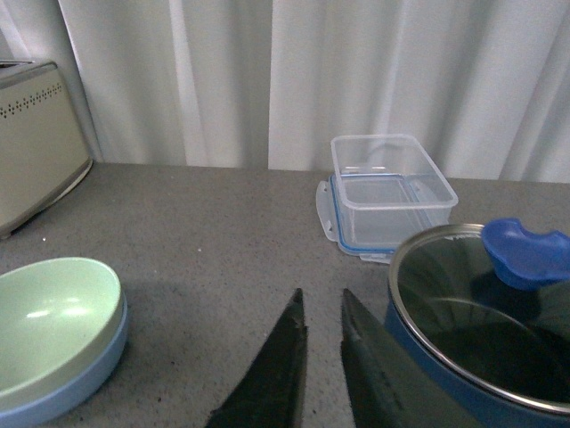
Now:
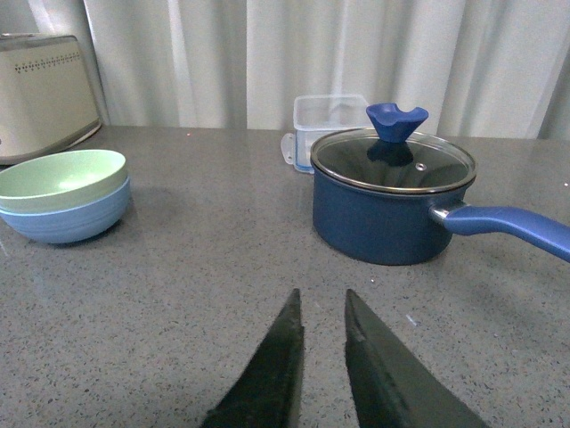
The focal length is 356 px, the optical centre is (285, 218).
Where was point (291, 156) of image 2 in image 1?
[333, 228]
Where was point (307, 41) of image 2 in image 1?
[347, 67]
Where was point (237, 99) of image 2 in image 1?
[256, 133]
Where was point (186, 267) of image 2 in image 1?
out of view
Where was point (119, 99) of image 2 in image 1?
[113, 134]
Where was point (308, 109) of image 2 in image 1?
[345, 149]
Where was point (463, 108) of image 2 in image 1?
[533, 146]
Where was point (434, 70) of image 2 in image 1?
[505, 106]
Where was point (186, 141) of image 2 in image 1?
[196, 190]
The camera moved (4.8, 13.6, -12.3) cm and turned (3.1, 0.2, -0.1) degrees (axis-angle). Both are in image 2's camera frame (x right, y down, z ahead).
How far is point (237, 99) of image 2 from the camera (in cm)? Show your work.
Same point in image 1: (256, 133)
Lens distortion: small
With the camera's turn undone = (256, 133) rotated by (-3.1, -0.2, 0.1) degrees = (255, 153)
Parallax in y = 153 − 99 = 54 px
Pixels from centre = 153 − 218 = -65 px
Depth = (focal length × move down − pixels from centre × move ahead) ÷ parallax = (356 × 13.6 − (-65) × (-12.3)) ÷ 54 = (4841.6 − 799.5) ÷ 54 = 4042.1 ÷ 54 = 74.9 cm
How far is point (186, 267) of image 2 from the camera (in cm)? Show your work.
Same point in image 1: out of view, so can't triangulate
Depth by eye ≈ 35.0 cm
